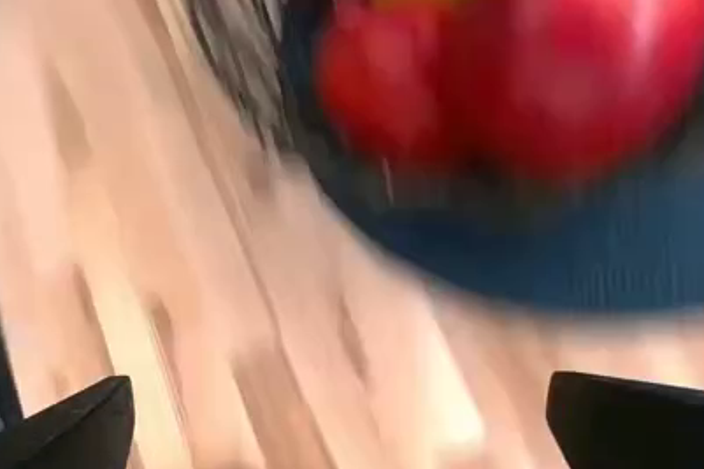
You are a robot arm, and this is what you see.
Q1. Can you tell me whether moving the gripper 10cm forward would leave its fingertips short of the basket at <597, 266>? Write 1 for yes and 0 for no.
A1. 1

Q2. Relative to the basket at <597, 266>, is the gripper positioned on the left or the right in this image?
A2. Left

